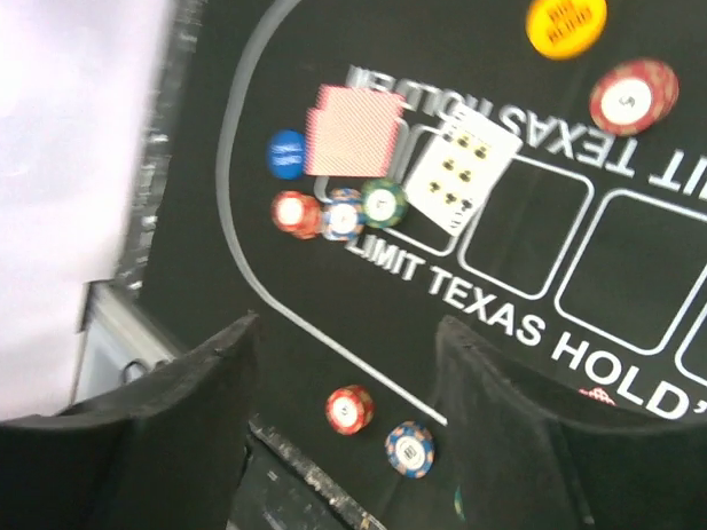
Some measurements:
closest between the spot at 346,441 and the face-up card located at 461,171 = The face-up card located at 461,171.
the face-down card located at 354,131 depth from viewpoint = 16.4in.
lens-to-spot at 590,274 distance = 12.2in.
camera depth of the spot at 603,53 = 11.7in.
the spot at 59,160 depth (from camera) = 23.7in.
